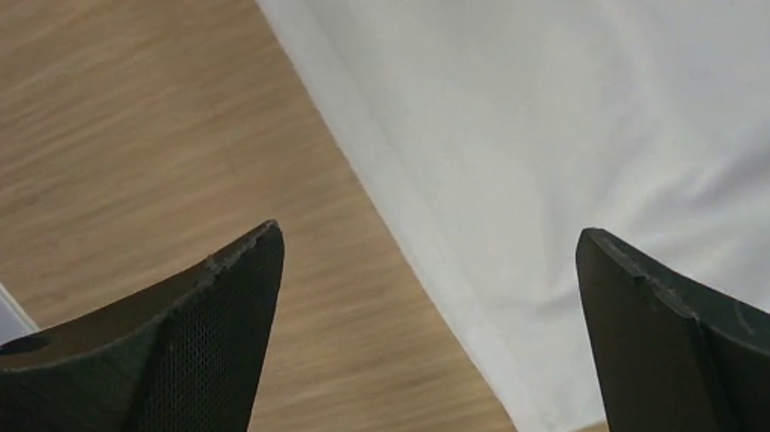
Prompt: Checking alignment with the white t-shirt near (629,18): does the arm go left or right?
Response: right

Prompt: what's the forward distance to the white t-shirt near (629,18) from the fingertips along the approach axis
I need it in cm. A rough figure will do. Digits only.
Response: 13

